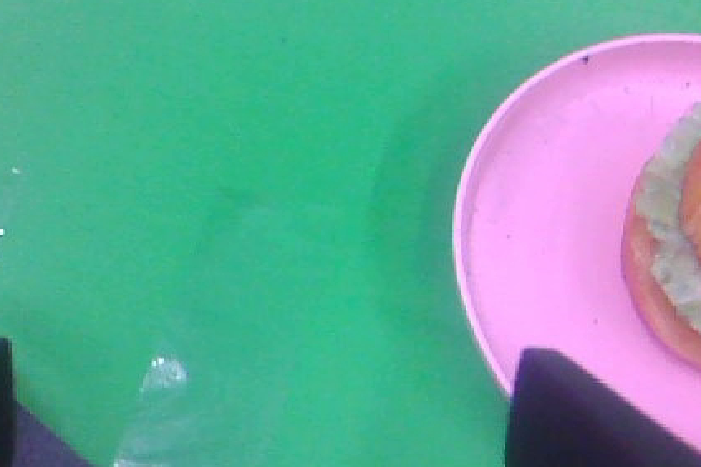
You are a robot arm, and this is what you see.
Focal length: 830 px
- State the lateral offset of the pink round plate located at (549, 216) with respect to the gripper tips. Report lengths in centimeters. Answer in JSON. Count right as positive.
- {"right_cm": 12.7}
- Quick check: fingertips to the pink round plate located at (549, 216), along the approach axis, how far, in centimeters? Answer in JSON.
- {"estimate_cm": 22.9}
